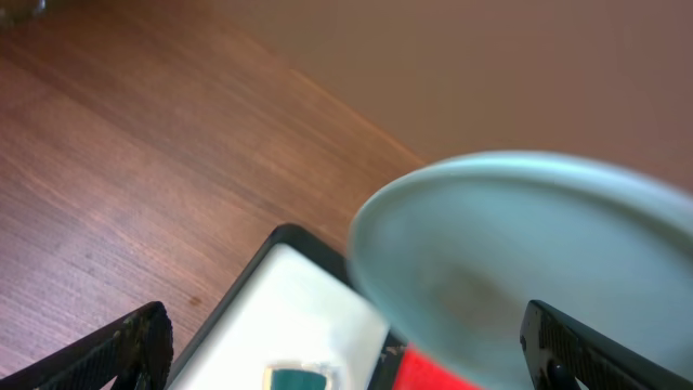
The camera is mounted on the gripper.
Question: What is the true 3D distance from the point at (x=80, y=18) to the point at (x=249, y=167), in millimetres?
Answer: 296mm.

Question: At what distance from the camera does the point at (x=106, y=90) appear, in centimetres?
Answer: 41.9cm.

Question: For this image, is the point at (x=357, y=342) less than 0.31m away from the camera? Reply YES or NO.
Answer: NO.

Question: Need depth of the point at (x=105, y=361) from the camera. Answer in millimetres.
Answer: 70mm.

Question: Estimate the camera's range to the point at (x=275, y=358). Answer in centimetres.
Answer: 34.6cm.

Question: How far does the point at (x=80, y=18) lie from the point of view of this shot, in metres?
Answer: 0.454m.

